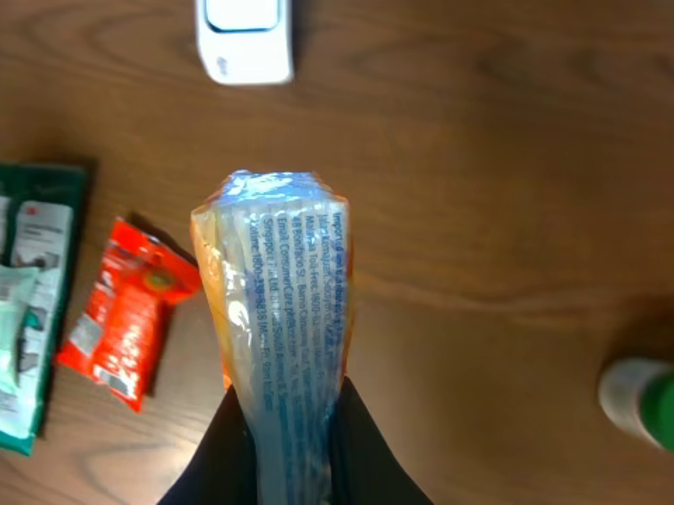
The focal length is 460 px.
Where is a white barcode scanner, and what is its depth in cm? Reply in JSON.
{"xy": [242, 25], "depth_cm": 43.5}
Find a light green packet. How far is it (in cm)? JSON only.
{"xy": [24, 230], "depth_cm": 48.4}
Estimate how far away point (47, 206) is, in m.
0.482
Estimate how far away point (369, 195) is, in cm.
46.6
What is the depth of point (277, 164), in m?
0.482
